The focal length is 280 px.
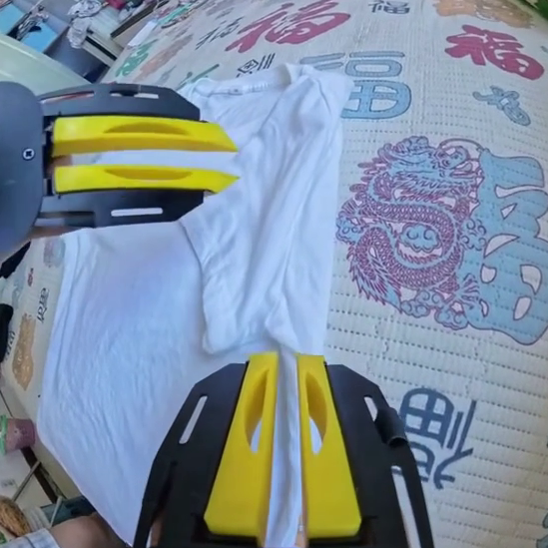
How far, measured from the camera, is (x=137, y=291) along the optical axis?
0.342 meters

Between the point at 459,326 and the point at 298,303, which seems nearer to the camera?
the point at 459,326

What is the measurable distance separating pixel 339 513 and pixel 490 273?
8.52 inches

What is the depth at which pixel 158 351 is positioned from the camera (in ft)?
0.983

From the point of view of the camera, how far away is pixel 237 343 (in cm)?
25.7

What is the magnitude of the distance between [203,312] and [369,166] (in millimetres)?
217

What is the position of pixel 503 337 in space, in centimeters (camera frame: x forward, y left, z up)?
(16.7, -17.4, -3.5)

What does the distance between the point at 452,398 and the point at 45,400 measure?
0.665 meters

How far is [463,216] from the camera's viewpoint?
208 mm

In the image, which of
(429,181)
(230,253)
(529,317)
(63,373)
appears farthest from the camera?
(63,373)

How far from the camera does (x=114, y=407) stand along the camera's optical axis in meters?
0.315

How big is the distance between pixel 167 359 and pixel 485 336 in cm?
30.8

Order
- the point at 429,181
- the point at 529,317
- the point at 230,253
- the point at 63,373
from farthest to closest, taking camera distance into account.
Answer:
the point at 63,373 > the point at 230,253 > the point at 429,181 > the point at 529,317

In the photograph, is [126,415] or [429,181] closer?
[429,181]

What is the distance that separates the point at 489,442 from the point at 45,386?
2.278ft

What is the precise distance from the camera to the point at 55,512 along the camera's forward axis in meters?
0.721

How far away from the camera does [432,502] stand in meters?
0.142

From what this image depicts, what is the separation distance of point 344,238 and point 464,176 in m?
0.125

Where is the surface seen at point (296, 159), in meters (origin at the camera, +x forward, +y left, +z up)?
(0.292, -0.023, 0.121)

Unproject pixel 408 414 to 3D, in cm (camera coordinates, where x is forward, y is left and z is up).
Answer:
(17.6, -10.2, -9.9)

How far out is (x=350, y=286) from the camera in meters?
0.227

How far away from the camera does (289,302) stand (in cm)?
24.5
